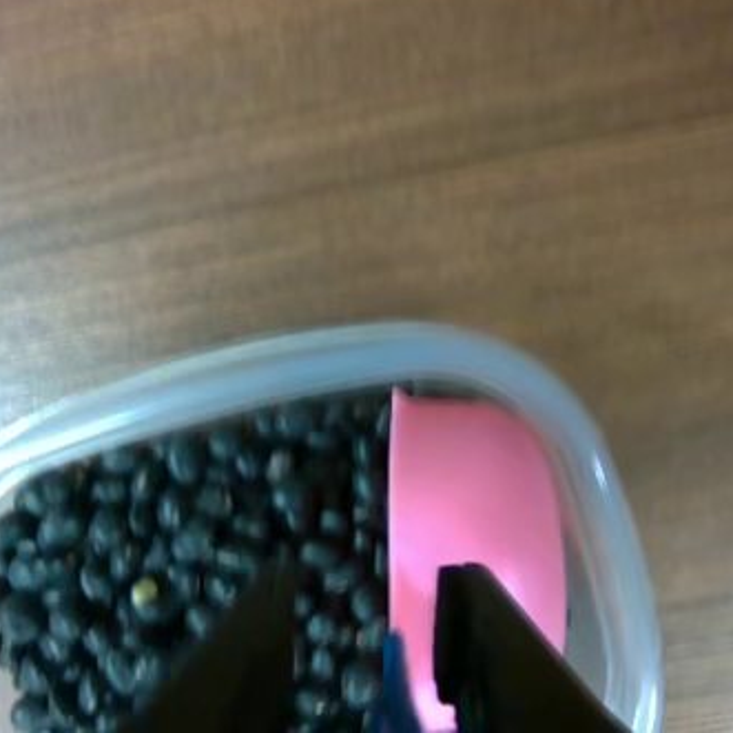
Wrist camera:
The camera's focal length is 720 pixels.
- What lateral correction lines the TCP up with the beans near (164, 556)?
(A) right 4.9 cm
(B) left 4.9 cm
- B
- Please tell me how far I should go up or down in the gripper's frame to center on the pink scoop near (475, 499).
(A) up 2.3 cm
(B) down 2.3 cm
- B
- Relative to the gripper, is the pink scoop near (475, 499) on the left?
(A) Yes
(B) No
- B
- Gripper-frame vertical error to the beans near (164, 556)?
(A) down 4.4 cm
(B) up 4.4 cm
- A
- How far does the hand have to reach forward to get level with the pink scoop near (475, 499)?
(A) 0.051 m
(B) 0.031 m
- A
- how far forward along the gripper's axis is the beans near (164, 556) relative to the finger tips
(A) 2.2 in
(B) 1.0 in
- A
